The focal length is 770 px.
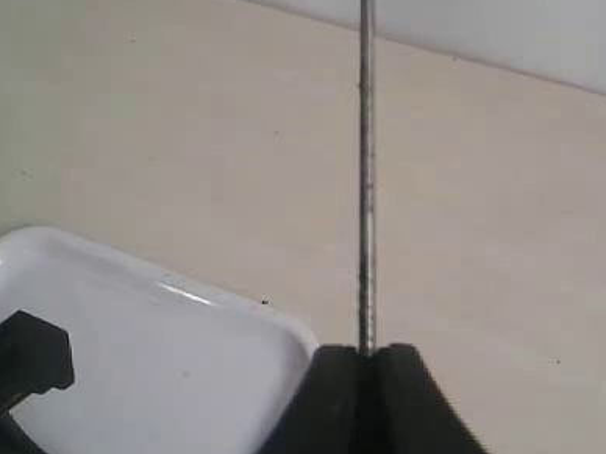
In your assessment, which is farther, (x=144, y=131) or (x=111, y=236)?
(x=144, y=131)

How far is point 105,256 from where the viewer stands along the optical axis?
39.4 cm

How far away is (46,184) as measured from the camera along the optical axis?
1.436ft

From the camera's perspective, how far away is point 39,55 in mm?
504

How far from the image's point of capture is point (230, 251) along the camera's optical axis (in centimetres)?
39.1

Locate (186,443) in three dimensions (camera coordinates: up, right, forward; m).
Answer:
(-0.091, -0.049, 0.336)

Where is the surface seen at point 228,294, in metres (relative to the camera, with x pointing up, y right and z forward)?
(-0.031, -0.035, 0.367)

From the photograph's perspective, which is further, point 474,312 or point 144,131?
point 144,131

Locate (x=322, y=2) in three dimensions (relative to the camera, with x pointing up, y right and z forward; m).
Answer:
(0.140, 0.012, 0.472)

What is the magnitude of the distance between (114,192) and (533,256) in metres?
0.224

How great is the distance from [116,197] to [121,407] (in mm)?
122

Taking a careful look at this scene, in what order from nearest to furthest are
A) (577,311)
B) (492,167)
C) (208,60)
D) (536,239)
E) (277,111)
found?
(577,311), (536,239), (492,167), (277,111), (208,60)

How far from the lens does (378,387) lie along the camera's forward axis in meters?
0.099

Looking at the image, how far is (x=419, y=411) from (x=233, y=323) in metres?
0.276

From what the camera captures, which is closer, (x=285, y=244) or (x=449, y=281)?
(x=449, y=281)

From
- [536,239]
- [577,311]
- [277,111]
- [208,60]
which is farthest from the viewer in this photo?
[208,60]

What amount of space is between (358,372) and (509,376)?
243 millimetres

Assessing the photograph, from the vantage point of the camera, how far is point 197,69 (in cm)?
47.3

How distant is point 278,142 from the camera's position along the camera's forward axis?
0.428 meters

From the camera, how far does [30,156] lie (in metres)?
0.452

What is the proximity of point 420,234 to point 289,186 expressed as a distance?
7.7 centimetres

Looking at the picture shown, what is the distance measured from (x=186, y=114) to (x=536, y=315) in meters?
0.230

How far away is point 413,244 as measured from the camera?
37.5cm
